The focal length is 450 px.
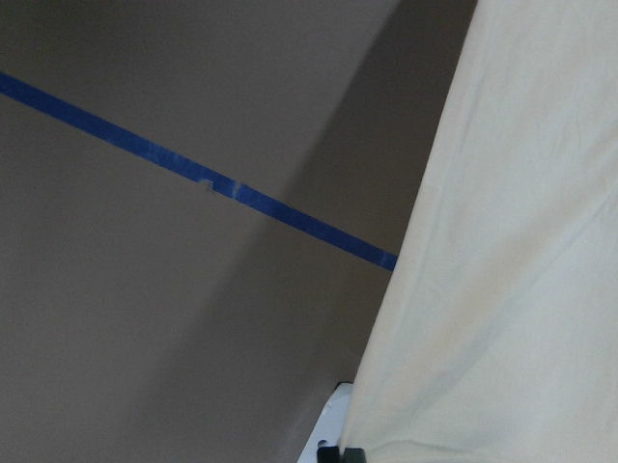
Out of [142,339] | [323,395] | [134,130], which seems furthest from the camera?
[323,395]

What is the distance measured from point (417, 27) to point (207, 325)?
0.684ft

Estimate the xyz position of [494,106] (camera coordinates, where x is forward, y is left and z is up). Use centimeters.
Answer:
(24.3, -10.0, 6.9)

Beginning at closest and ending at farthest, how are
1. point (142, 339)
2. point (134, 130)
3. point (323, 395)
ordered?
point (134, 130), point (142, 339), point (323, 395)

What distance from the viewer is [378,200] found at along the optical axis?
0.268 meters

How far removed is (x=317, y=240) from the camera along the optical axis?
0.266 meters

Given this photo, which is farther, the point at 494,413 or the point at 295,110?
the point at 494,413

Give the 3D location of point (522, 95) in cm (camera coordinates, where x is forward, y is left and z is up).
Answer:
(24.7, -11.8, 7.6)

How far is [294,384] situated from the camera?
0.281 meters

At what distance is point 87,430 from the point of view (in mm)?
266

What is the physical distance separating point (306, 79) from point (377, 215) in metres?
0.088

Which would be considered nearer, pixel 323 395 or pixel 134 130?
pixel 134 130

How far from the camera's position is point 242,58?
24.1 centimetres

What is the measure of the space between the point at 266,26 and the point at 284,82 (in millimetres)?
30

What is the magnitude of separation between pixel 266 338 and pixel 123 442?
10.7cm

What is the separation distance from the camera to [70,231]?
243 mm

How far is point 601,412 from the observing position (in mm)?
296

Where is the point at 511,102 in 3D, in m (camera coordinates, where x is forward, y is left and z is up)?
(0.246, -0.111, 0.072)

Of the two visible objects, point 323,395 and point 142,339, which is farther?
point 323,395

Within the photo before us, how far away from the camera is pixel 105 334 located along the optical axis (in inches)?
10.11

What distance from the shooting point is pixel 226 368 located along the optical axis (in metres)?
0.272

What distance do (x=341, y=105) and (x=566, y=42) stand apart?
0.130 meters

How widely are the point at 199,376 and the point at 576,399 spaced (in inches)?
9.61
